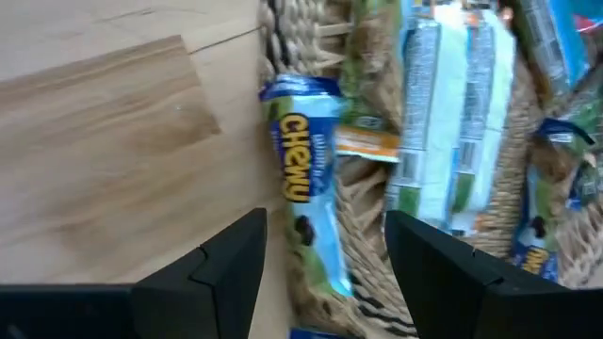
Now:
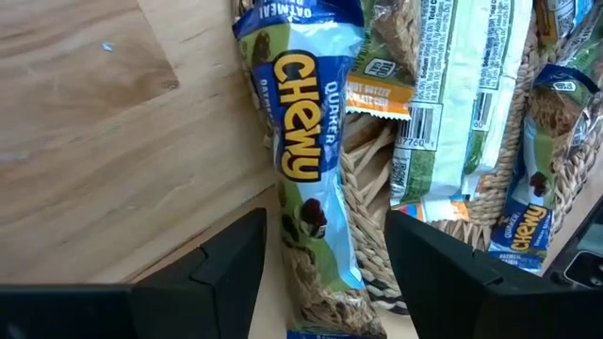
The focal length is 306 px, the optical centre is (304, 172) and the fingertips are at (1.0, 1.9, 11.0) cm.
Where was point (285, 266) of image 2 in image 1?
[286, 278]
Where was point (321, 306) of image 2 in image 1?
[310, 302]
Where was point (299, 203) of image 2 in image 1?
[294, 218]
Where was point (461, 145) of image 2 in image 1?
[443, 185]
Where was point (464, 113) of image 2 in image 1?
[447, 158]
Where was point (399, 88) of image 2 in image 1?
[386, 138]
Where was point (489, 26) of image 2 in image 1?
[469, 89]
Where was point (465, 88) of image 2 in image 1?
[446, 138]
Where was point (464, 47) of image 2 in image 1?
[444, 106]
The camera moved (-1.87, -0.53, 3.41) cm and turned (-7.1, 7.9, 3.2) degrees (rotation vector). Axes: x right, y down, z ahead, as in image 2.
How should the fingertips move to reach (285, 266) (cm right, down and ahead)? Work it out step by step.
Same point in image 1: (286, 278)
Lens distortion: small
Without the rotation = (286, 278) rotated by (7.1, -7.9, -3.2) degrees = (249, 240)
Disparity in x = 249 - 285 = -36 px
Pixels from centre = 249 - 304 = -55 px
Depth = (focal length * move right - pixels from centre * move ahead) / disparity = (306 * (-1.87) - (-55) * 3.41) / (-36) = (-572.22 - (-187.55)) / (-36) = -384.67 / (-36) = 10.7 cm
Right of the camera = (x - centre x) * depth / focal length = (285 - 304) * 10.7 / 306 = -0.7 cm
Down from the camera = (y - centre y) * depth / focal length = (266 - 172) * 10.7 / 306 = 3.3 cm
From the fingertips = (right, down, depth) - fingertips = (-0.7, 3.3, 10.7) - (1.0, 1.9, 11.0) = (-1.7, 1.4, -0.3) cm
Would closing now pinch that exact spot? maybe
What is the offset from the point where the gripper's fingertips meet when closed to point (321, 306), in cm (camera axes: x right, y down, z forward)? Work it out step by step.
Same point in image 1: (310, 302)
Lens distortion: small
Without the rotation = (310, 302) rotated by (7.1, -7.9, -3.2) degrees = (274, 260)
Disparity in x = 274 - 321 = -47 px
Pixels from centre = 274 - 304 = -30 px
Depth = (focal length * move right - pixels from centre * move ahead) / disparity = (306 * (-1.87) - (-30) * 3.41) / (-47) = (-572.22 - (-102.3)) / (-47) = -469.92 / (-47) = 10.0 cm
Right of the camera = (x - centre x) * depth / focal length = (321 - 304) * 10.0 / 306 = 0.6 cm
Down from the camera = (y - centre y) * depth / focal length = (306 - 172) * 10.0 / 306 = 4.4 cm
From the fingertips = (right, down, depth) - fingertips = (0.6, 4.4, 10.0) - (1.0, 1.9, 11.0) = (-0.4, 2.5, -1.0) cm
Would closing now pinch that exact spot? no
